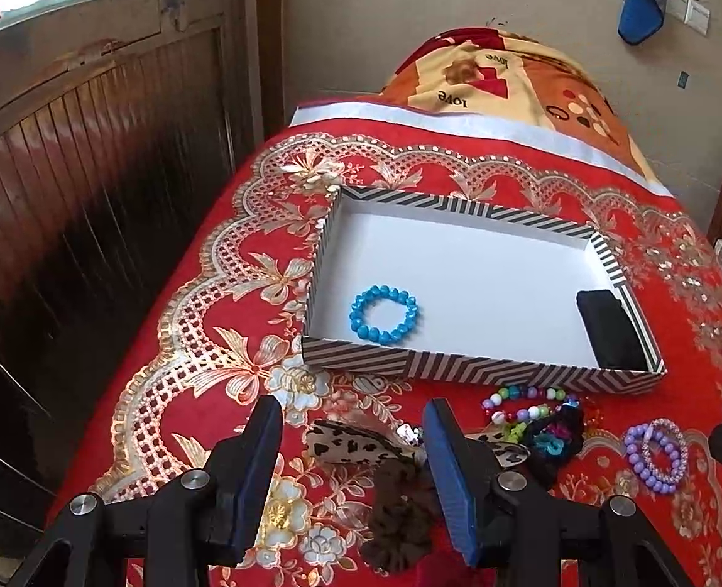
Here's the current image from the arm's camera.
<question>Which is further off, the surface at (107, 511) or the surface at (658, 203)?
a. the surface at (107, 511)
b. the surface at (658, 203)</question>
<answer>b</answer>
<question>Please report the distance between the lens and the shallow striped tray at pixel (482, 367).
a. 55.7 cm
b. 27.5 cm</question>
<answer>b</answer>
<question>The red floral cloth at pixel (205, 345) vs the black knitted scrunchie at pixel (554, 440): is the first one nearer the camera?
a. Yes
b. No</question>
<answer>b</answer>
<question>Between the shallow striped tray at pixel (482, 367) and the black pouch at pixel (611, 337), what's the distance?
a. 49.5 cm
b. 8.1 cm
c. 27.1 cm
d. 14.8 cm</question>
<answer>d</answer>
